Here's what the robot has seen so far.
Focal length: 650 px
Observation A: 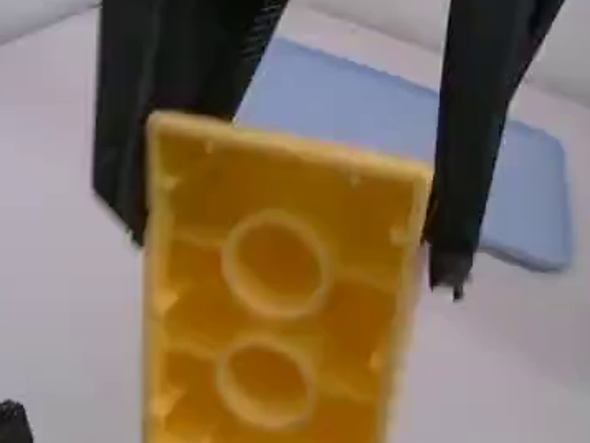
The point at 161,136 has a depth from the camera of 75 millimetres.
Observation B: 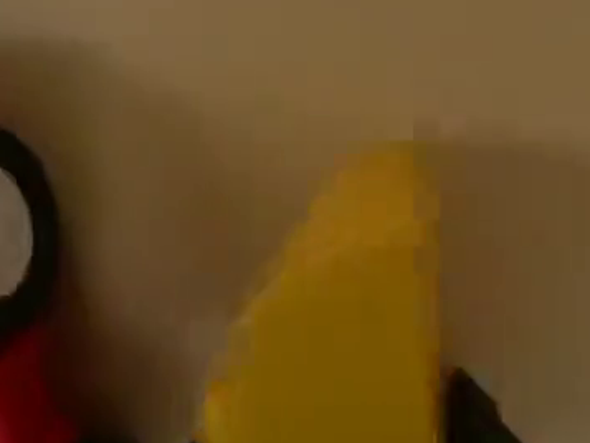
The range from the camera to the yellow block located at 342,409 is 66 millimetres.
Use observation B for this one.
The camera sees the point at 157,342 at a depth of 98 millimetres.
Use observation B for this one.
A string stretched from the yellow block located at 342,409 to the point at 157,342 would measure 41 millimetres.
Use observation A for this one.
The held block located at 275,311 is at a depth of 80 millimetres.
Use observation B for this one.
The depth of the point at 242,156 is 86 millimetres.
